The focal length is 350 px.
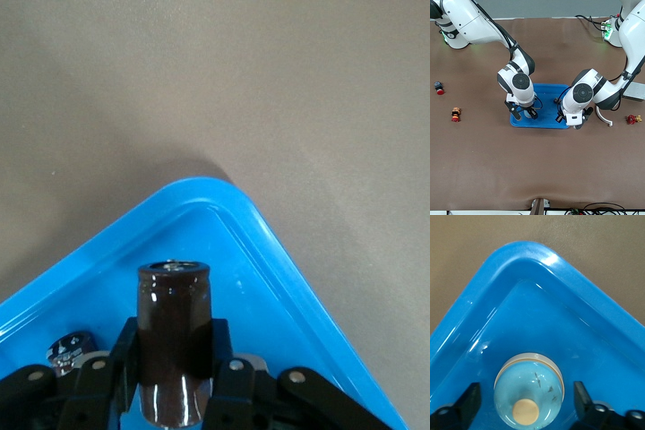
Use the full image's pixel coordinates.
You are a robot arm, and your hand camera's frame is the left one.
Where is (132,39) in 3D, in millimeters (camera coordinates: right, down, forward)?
(-47, -99, 195)

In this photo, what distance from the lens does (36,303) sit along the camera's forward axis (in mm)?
204

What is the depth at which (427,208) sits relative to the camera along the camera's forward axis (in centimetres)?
22.4

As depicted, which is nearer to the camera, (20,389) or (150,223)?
(20,389)

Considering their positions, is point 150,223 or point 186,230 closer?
point 150,223

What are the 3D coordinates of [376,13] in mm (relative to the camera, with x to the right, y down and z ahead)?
(88, -110, 193)

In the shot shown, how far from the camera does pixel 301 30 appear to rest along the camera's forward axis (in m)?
0.195

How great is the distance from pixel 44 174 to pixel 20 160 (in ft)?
0.055

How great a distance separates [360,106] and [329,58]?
1.30 inches

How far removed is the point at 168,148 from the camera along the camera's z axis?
21.2 centimetres

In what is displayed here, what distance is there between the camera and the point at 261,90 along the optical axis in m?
0.203

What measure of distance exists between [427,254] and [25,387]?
238 mm

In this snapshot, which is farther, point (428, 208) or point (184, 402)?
point (428, 208)

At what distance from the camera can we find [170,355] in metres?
0.131

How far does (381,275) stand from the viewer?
0.775ft

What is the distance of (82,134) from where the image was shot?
20.9 centimetres

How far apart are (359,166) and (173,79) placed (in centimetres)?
12.3
